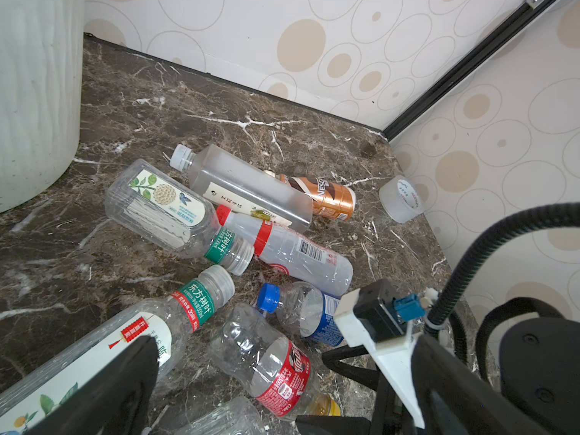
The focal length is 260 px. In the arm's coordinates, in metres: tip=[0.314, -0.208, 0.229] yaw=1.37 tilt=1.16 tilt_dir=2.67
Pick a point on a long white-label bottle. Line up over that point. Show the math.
Long white-label bottle: pixel (97, 357)
Where the gripper would land: (162, 383)
Error right in the image ≈ -0.058 m
Error up in the image ≈ 0.012 m
Image right, in the arm's axes = (cos(yaw), sin(yaw)) = (cos(1.37), sin(1.37)) = (0.199, 0.980)
Image up, in the arm's axes = (-sin(yaw), cos(yaw)) = (-0.980, 0.199)
Move = error right · image right + error up · image up = -0.058 · (0.199, 0.980) + 0.012 · (-0.980, 0.199) = (-0.023, -0.054) m
Target = tip + move = (0.314, -0.208) + (-0.023, -0.054) = (0.291, -0.262) m
Distance to move = √((-0.023)² + (-0.054)²) = 0.059 m
Already lined up (within 0.02 m)? 0.059 ≥ 0.02, so no
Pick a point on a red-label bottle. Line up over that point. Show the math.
Red-label bottle: pixel (269, 364)
Where the gripper would land: (162, 383)
Error right in the image ≈ 0.085 m
Error up in the image ≈ 0.013 m
Image right, in the arm's axes = (cos(yaw), sin(yaw)) = (cos(1.37), sin(1.37)) = (0.199, 0.980)
Image up, in the arm's axes = (-sin(yaw), cos(yaw)) = (-0.980, 0.199)
Move = error right · image right + error up · image up = 0.085 · (0.199, 0.980) + 0.013 · (-0.980, 0.199) = (0.004, 0.086) m
Target = tip + move = (0.314, -0.208) + (0.004, 0.086) = (0.318, -0.122) m
Distance to move = √(0.004² + 0.086²) = 0.086 m
Already lined up (within 0.02 m)? 0.086 ≥ 0.02, so no
